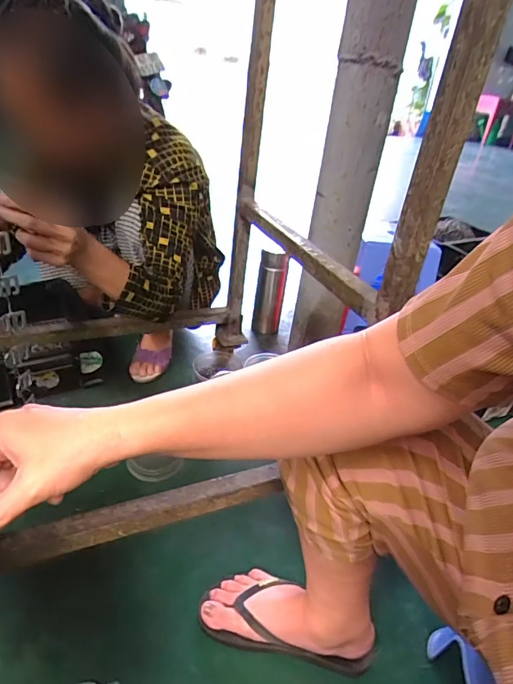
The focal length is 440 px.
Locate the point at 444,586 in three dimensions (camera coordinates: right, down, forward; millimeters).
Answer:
(171, 222, 402)

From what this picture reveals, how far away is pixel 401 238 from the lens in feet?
1.623

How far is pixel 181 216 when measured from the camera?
81.3 centimetres

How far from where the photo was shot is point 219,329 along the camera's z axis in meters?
1.074

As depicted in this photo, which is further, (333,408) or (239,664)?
(239,664)

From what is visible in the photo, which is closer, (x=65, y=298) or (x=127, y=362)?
(x=127, y=362)

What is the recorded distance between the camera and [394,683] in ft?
1.865

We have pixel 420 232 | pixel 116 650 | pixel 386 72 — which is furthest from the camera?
pixel 386 72

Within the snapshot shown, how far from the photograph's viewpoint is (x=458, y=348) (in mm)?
266

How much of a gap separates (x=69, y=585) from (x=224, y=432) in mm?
489

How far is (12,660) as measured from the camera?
1.785 ft

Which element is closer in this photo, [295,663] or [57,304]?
[295,663]

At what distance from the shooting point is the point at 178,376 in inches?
43.23

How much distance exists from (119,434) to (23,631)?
46.6cm

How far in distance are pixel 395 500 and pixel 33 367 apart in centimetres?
77.0

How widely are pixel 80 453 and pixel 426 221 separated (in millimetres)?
404

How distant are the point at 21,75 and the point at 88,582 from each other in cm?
84.9

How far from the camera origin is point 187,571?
2.194 ft

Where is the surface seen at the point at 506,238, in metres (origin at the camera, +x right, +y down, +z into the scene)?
(0.139, -0.058, 0.246)

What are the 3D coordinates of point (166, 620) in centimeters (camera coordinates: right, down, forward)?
(-12.3, 38.3, 60.9)

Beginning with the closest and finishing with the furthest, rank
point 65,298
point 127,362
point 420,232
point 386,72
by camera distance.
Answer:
point 420,232, point 386,72, point 127,362, point 65,298

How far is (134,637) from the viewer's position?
0.584m

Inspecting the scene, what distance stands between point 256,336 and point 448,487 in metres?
0.903
